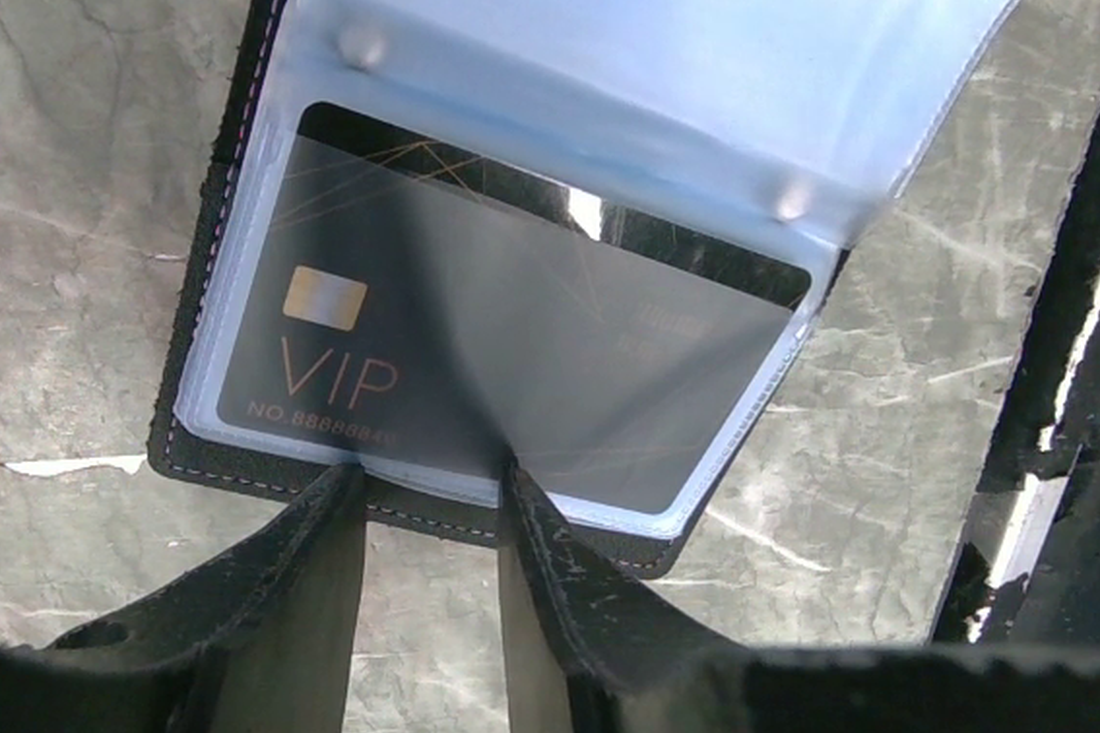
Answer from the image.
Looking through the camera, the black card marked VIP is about 13.4 centimetres away.
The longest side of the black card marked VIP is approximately 8.4 centimetres.
